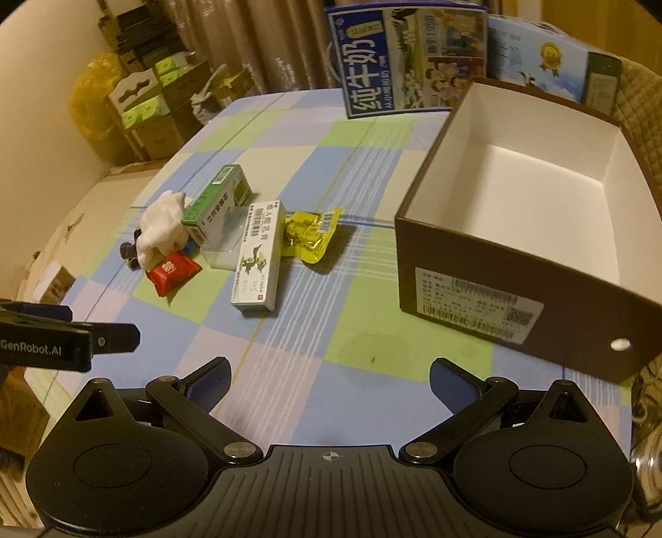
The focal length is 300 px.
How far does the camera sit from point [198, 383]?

About 9.4 centimeters.

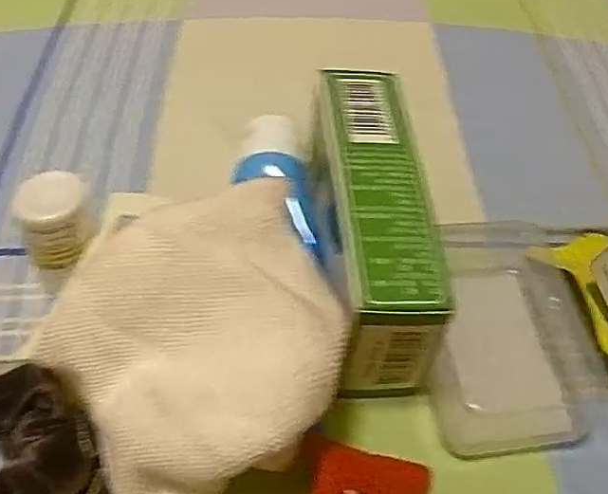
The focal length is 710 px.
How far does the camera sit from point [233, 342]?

About 19.0 centimeters.

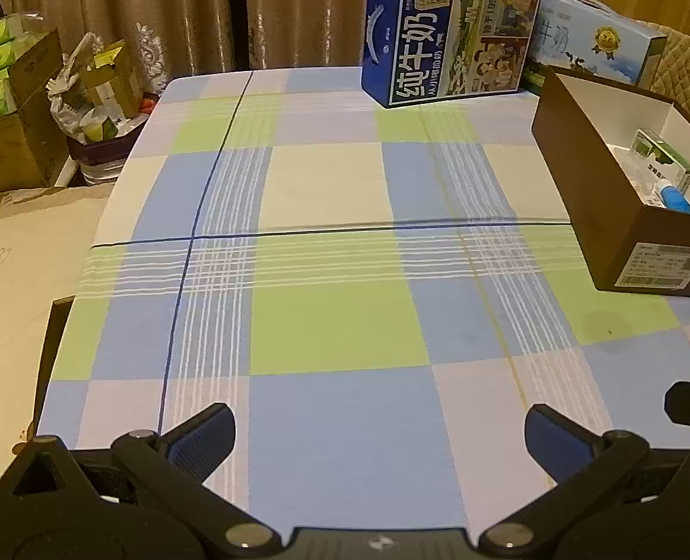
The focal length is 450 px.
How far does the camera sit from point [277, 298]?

About 40.7 centimeters.

